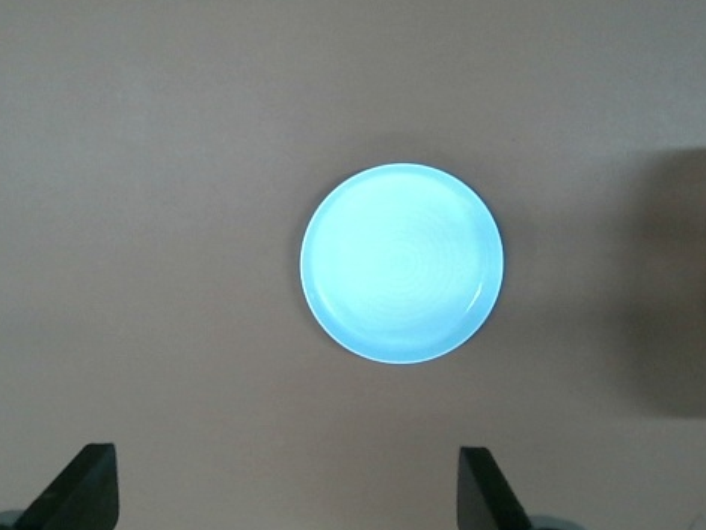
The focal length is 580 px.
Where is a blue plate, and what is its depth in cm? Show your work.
Position in the image: (403, 256)
Edge pixels: (330, 335), (473, 192)
Apparent size = sqrt((473 - 330)^2 + (335 - 192)^2) = 202 px
True size: about 18.5 cm
Distance = focal length * true size / apparent size = 580 * 18.5 / 202 = 53.1 cm
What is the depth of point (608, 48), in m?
0.512
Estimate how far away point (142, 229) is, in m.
0.554
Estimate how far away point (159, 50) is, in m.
0.531
